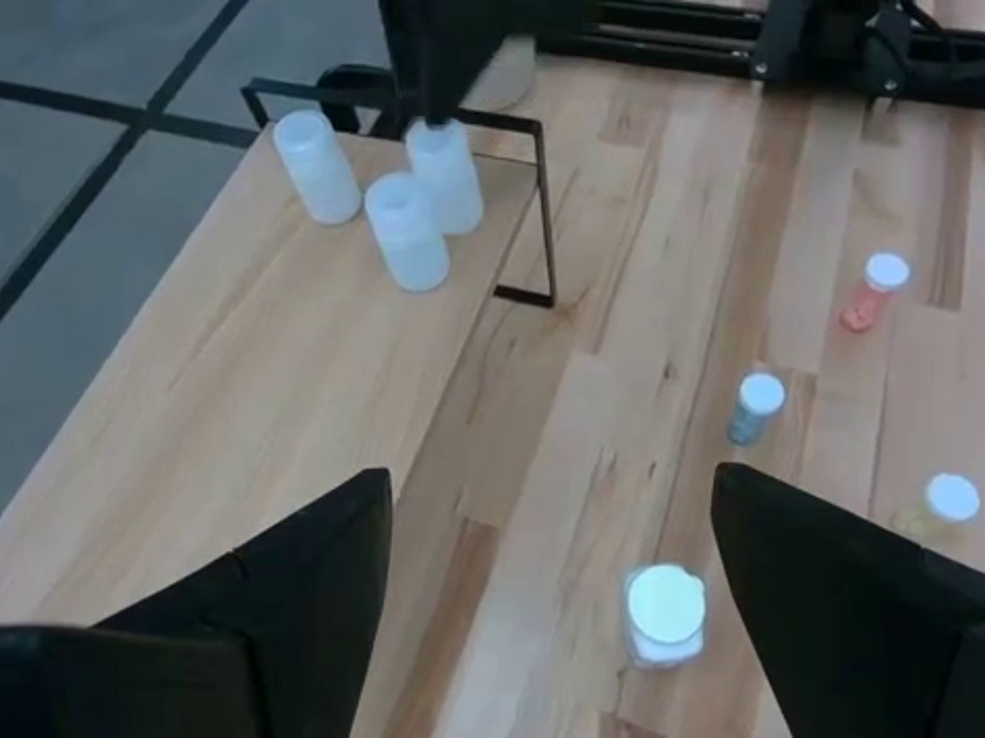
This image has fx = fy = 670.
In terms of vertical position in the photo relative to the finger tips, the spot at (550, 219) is further up.
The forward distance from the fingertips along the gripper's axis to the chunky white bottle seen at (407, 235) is 9.8 in.
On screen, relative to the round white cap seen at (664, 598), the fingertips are higher.
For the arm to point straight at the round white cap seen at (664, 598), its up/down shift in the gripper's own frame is 6.7 in down.
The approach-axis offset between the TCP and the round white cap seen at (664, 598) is 7.5 in.
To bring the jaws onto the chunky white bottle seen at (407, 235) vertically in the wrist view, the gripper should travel 0.3 in up.
